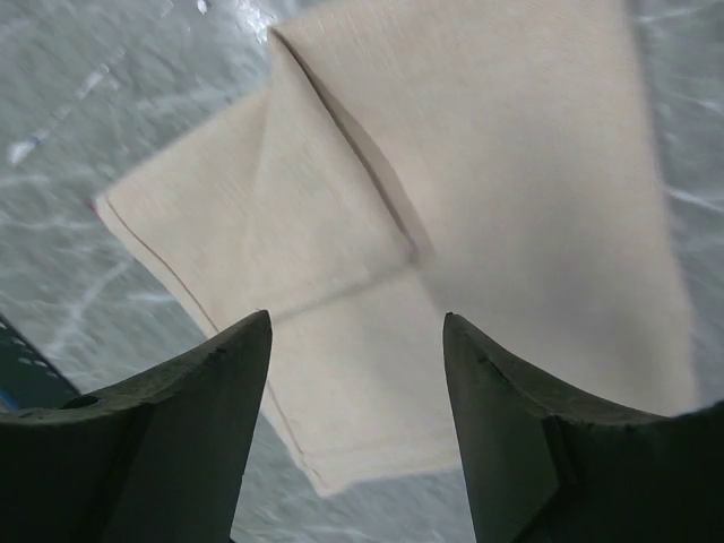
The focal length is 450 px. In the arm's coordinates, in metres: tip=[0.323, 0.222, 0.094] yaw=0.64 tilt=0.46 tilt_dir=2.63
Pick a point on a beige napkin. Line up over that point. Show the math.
Beige napkin: pixel (436, 157)
Going straight down, the gripper lands at: (395, 233)
Offset right in the image ≈ 0.019 m
Offset up in the image ≈ 0.038 m
Image right, in the arm's axes = (cos(yaw), sin(yaw)) = (cos(0.64), sin(0.64)) = (0.802, 0.597)
Image up, in the arm's axes = (-sin(yaw), cos(yaw)) = (-0.597, 0.802)
Move = offset right * image right + offset up * image up = 0.019 * (0.802, 0.597) + 0.038 * (-0.597, 0.802) = (-0.007, 0.042) m
New position = tip + move = (0.323, 0.222) + (-0.007, 0.042) = (0.316, 0.264) m
Distance to move = sqrt((-0.007)^2 + 0.042^2) = 0.043 m
Lined up before moving (within 0.02 m)? 0.043 >= 0.02, so no
